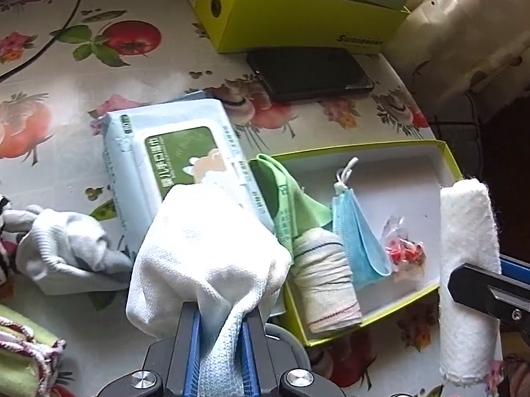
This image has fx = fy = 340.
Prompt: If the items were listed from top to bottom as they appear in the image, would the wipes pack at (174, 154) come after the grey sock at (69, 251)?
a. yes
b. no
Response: b

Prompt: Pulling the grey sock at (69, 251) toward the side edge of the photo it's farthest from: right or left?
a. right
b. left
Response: a

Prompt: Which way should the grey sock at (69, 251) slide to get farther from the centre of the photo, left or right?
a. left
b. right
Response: a

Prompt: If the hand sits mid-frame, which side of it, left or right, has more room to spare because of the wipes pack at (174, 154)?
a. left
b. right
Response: b

